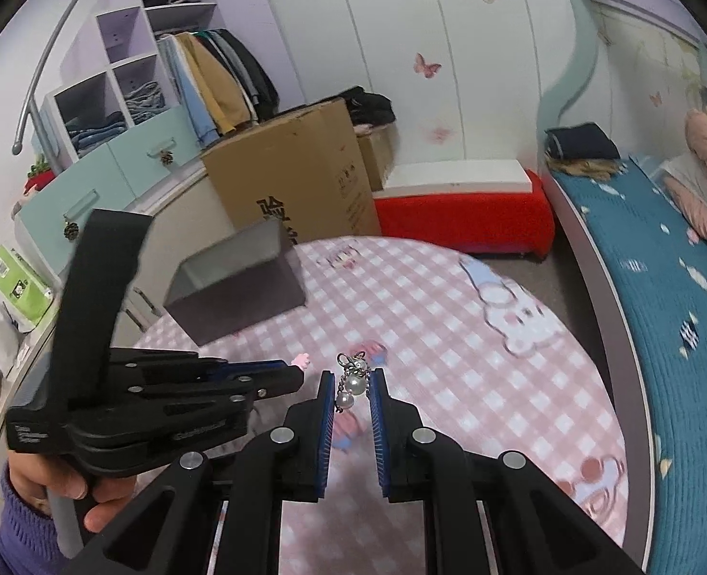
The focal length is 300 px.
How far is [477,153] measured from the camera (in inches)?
50.18

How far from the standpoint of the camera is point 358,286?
306 mm

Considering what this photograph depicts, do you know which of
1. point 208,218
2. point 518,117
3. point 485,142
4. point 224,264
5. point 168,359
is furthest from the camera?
point 485,142

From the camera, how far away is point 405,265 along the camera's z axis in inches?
12.22

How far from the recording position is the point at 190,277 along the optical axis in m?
0.344

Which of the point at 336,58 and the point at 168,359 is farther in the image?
the point at 336,58

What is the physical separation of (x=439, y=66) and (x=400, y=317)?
1.335 metres

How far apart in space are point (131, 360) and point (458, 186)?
1.227 metres

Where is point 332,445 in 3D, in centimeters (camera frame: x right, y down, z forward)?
(-1.5, 11.0, 18.7)

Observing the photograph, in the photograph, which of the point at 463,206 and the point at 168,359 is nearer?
the point at 168,359

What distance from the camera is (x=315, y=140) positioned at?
0.763 meters

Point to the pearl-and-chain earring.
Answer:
[352, 384]

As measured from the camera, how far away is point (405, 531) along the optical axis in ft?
0.425

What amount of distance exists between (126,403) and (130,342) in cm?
81.4

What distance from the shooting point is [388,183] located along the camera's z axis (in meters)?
1.268

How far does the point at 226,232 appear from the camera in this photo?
1.048m

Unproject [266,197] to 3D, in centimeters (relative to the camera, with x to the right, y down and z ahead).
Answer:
(-28.7, -29.9, 92.4)

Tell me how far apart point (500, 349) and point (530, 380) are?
0.036 meters
